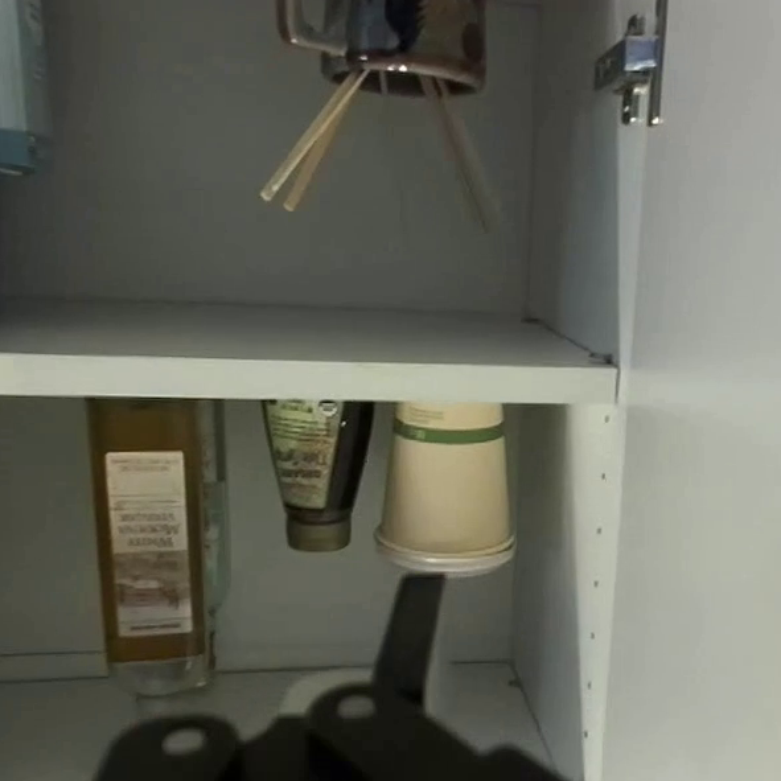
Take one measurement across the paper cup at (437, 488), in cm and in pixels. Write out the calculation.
Physical span: about 7.5 cm
Edges: (385, 488), (508, 490)
Span in the image = sqrt((508 - 385)^2 + (490 - 488)^2) = 123 px
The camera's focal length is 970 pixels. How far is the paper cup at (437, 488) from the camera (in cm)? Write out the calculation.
Depth = focal length * physical span / span in the image = 970 * 7.5 / 123 = 59.1 cm
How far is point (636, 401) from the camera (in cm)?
47.0
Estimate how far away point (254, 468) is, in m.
0.71
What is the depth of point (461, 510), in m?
0.58
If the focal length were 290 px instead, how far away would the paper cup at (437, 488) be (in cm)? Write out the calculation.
Depth = focal length * physical span / span in the image = 290 * 7.5 / 123 = 17.7 cm
